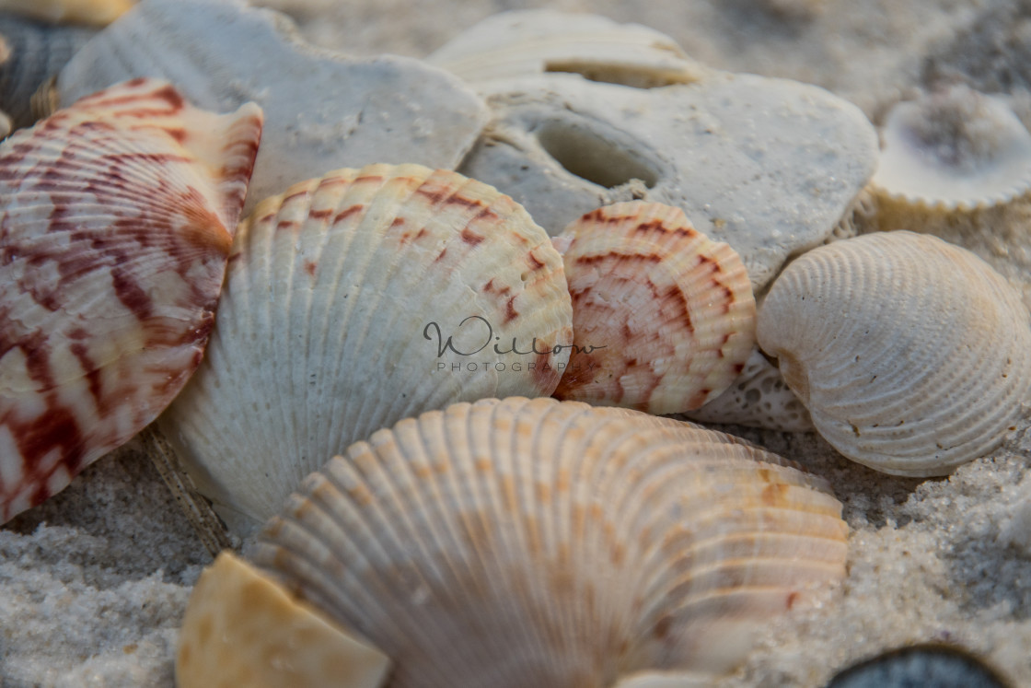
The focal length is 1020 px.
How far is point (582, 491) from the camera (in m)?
0.088
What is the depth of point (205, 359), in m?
0.103
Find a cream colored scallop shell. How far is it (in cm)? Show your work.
Position in the image: (363, 326)
Endpoints: (171, 440), (533, 224)
Size in pixels = sqrt((533 - 171)^2 + (440 - 224)^2) = 422 px
Real size: about 4.2 cm
Depth = focal length * real size / size in pixels = 1020 * 4.2 / 422 = 10.2 cm
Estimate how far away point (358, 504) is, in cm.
8.7
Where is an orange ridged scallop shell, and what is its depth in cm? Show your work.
Position in the image: (652, 310)
Endpoints: (617, 204), (687, 410)
Size in pixels = sqrt((687 - 617)^2 + (410 - 204)^2) = 218 px
Real size: about 2.3 cm
Depth = focal length * real size / size in pixels = 1020 * 2.3 / 218 = 10.8 cm
